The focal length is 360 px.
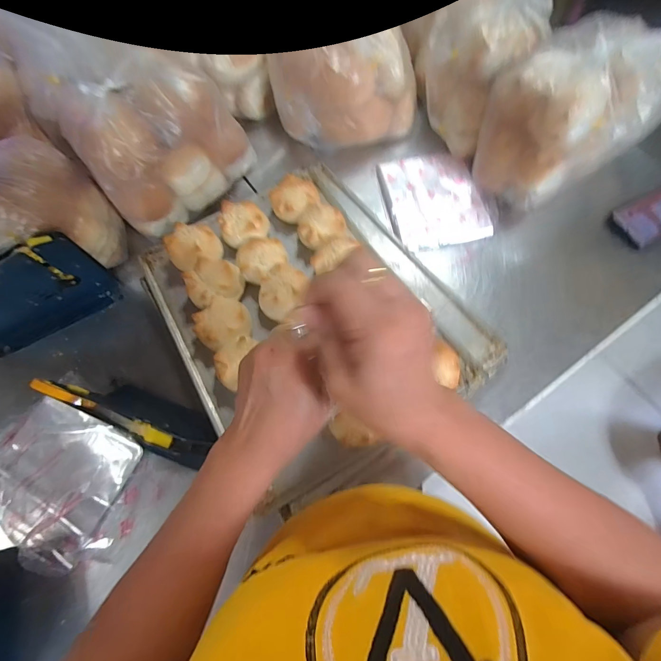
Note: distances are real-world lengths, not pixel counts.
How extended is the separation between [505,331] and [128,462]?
582mm

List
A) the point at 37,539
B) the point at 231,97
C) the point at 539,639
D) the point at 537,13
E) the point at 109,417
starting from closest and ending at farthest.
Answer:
the point at 539,639 < the point at 109,417 < the point at 37,539 < the point at 537,13 < the point at 231,97

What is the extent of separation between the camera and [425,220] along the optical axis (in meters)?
0.619

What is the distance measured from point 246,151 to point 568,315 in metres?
0.604

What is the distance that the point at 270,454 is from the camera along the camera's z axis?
25.6 cm

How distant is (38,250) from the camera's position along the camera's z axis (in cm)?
50.1

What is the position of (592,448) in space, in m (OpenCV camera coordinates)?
(0.825, 0.370, 1.149)

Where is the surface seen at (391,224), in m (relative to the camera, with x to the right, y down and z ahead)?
(0.106, -0.185, 0.637)

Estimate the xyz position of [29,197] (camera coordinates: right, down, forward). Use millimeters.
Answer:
(-399, -176, 484)

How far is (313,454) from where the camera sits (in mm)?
483

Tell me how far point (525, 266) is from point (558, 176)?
138 millimetres

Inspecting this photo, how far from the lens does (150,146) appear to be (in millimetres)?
530

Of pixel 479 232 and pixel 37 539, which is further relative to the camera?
pixel 479 232

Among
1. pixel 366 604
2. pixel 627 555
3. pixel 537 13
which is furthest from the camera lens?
pixel 537 13

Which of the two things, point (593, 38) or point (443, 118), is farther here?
point (443, 118)

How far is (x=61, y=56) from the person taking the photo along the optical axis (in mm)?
578

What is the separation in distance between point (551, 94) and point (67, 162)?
2.294 feet

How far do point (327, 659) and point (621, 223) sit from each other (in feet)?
2.380

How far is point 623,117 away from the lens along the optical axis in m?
0.480

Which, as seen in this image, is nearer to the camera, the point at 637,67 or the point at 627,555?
the point at 627,555

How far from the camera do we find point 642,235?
585 mm

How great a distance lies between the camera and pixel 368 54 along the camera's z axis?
0.582 m

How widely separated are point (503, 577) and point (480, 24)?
699 millimetres
